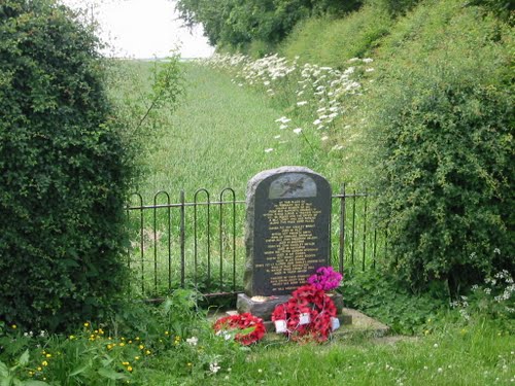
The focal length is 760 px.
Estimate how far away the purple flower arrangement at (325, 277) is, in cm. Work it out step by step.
Edges: (313, 273), (339, 286)
Actual size ≈ 27.5 cm
Apparent size = sqrt((339 - 313)^2 + (286 - 273)^2) = 29 px
Depth = focal length * actual size / apparent size = 760 * 27.5 / 29 = 720.7 cm
